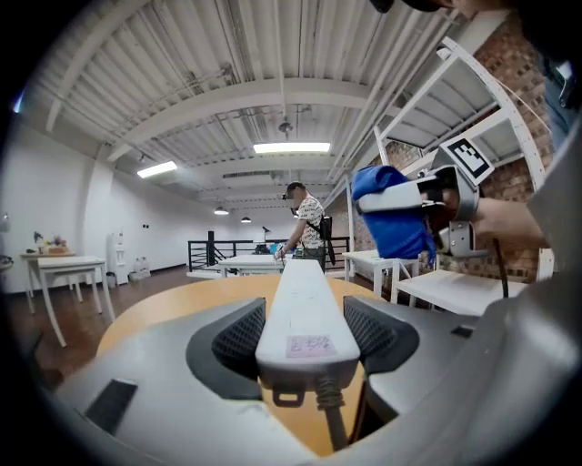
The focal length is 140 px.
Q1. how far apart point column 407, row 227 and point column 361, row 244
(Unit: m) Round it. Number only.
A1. 3.11

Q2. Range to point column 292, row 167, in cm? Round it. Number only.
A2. 289

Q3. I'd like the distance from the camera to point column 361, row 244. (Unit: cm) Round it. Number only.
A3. 295

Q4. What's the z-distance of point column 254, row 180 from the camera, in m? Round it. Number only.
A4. 3.39

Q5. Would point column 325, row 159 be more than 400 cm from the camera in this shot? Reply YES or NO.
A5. NO

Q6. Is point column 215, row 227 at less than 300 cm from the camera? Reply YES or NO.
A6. NO

